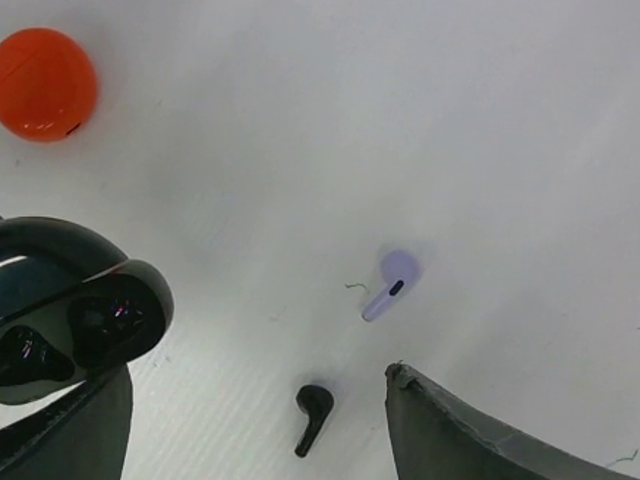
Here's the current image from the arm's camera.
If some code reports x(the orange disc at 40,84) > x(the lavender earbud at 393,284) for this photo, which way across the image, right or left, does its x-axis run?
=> Left.
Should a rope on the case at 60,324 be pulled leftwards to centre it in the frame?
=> No.
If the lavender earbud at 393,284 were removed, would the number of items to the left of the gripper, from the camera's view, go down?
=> No.
